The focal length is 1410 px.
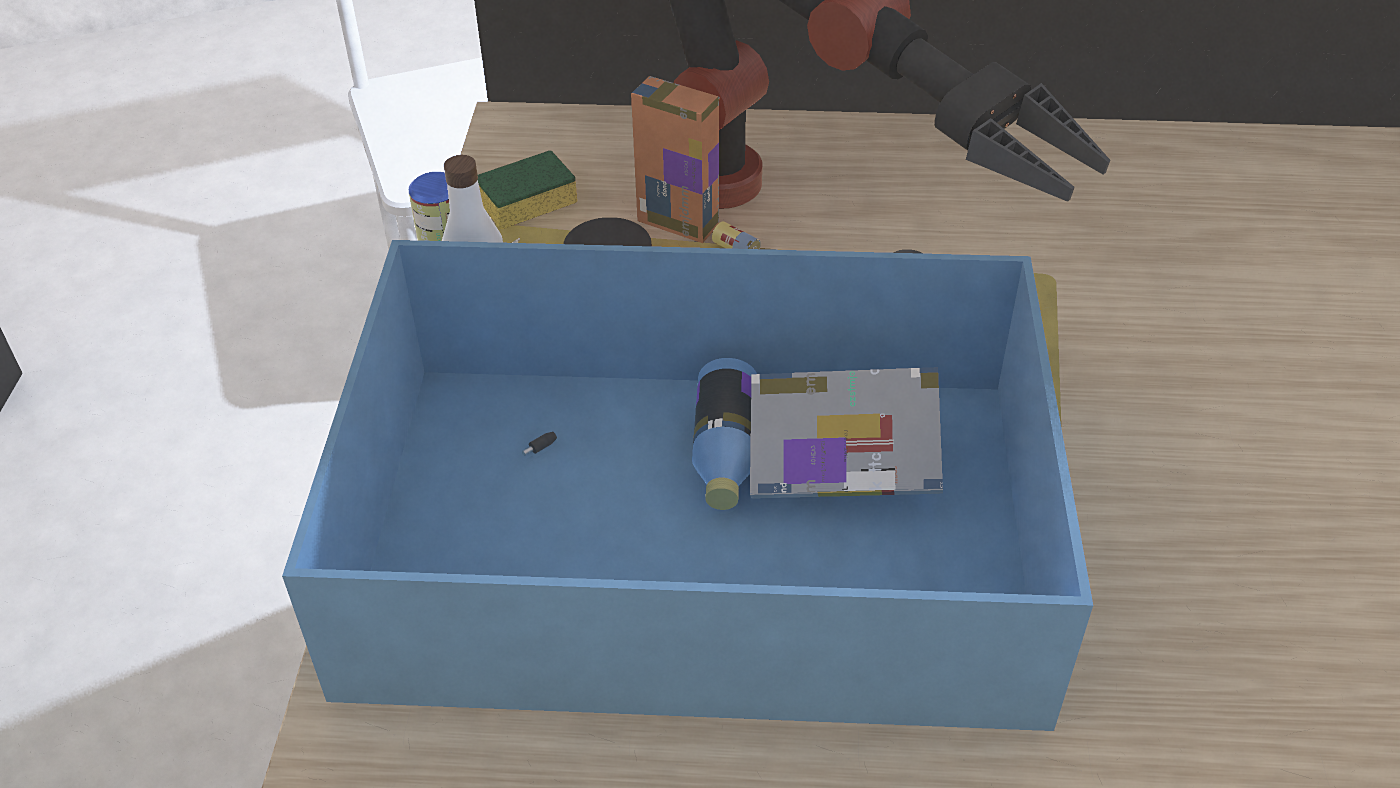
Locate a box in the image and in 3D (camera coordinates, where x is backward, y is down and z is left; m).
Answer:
[676,158], at (-1.533, -0.256, 0.026)

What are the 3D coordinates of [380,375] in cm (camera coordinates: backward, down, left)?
(-128.1, -1.7, 29.0)

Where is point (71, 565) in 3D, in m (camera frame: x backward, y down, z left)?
(-2.442, 0.297, 1.089)

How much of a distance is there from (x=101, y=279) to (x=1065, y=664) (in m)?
2.495

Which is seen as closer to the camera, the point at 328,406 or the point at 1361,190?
the point at 1361,190

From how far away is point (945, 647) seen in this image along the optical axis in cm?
107.4

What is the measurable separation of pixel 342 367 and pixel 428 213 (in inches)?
55.52

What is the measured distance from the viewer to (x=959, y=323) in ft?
4.473

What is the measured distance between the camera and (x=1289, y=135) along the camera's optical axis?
5.706 feet

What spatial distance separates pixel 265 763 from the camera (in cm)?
216.6

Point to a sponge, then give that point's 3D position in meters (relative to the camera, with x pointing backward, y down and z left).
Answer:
(527,189), at (-1.611, -0.234, 0.197)

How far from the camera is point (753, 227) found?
161.9 centimetres

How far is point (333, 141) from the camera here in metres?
3.337

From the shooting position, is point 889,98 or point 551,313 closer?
point 551,313

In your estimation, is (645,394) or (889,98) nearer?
(645,394)

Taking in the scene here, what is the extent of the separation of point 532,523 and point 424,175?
1.333 feet

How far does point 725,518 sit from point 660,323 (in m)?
0.210

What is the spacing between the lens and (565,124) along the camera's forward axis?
1.769m

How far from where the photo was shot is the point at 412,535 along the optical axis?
1295 millimetres
